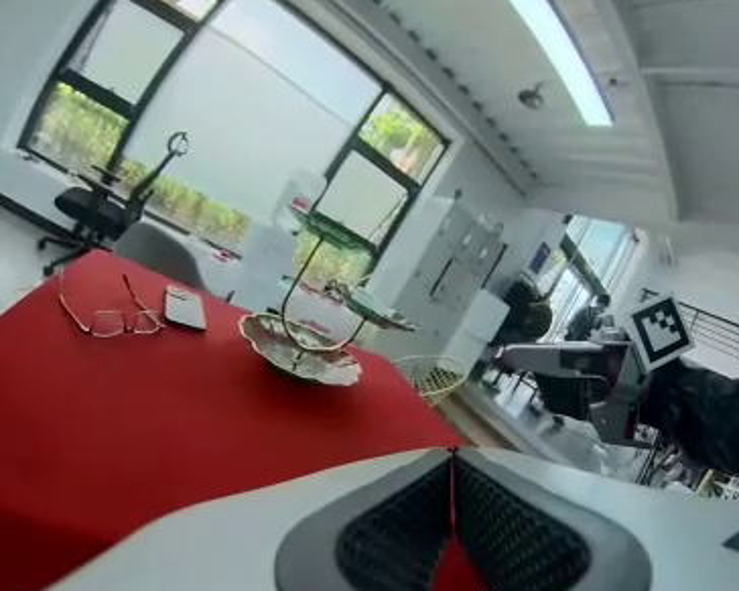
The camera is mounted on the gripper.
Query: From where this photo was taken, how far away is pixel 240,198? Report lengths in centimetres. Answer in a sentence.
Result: The distance between the lens and pixel 240,198 is 281.7 centimetres.
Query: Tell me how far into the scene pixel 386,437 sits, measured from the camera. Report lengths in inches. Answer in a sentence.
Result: The distance between the lens and pixel 386,437 is 20.9 inches.
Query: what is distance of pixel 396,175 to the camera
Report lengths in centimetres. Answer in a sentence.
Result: From the viewpoint of this photo, pixel 396,175 is 320.4 centimetres away.
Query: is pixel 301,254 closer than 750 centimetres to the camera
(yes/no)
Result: yes
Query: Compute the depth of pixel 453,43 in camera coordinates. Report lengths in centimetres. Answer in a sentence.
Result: The distance from the camera to pixel 453,43 is 212.5 centimetres.
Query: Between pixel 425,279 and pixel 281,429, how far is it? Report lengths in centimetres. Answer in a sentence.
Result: The distance from pixel 281,429 to pixel 425,279 is 259.3 centimetres.
